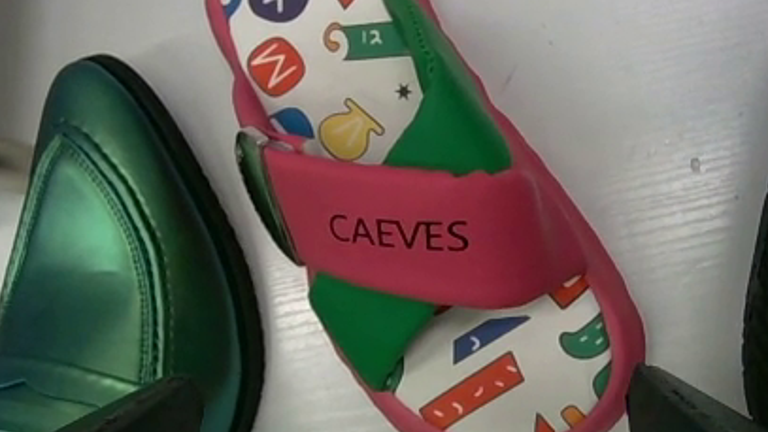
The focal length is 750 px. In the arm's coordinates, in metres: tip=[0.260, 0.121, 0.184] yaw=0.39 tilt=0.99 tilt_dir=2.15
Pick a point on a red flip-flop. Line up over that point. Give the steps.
Red flip-flop: pixel (414, 193)
Spot straight below the gripper: (518, 374)
Error right in the image ≈ -0.019 m
Error up in the image ≈ 0.054 m
Image right, in the arm's axes = (cos(yaw), sin(yaw)) = (cos(0.39), sin(0.39)) = (0.925, 0.380)
Image up, in the arm's axes = (-sin(yaw), cos(yaw)) = (-0.380, 0.925)
Move = error right × image right + error up × image up = -0.019 × (0.925, 0.380) + 0.054 × (-0.380, 0.925) = (-0.038, 0.043) m
New position = tip + move = (0.260, 0.121) + (-0.038, 0.043) = (0.222, 0.164) m
Distance to move = √((-0.038)² + 0.043²) = 0.057 m
Lined up before moving (within 0.02 m)? 0.057 ≥ 0.02, so no
